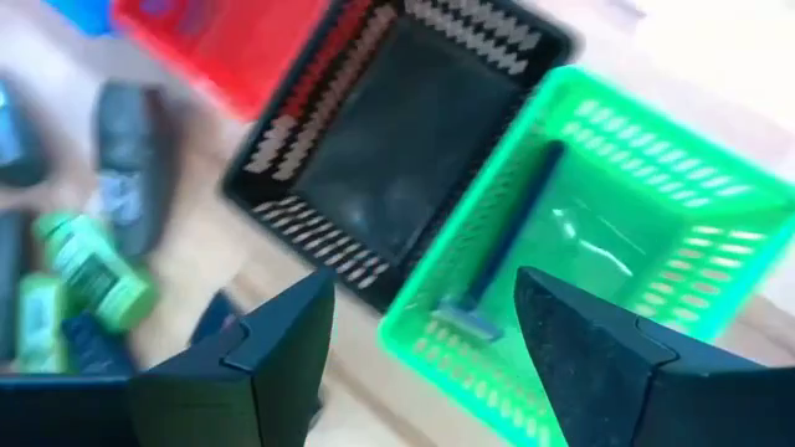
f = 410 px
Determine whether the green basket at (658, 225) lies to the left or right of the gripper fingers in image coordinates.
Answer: right
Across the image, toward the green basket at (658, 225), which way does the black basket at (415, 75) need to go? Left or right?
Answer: right
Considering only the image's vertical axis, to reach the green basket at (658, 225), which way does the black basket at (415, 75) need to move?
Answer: down
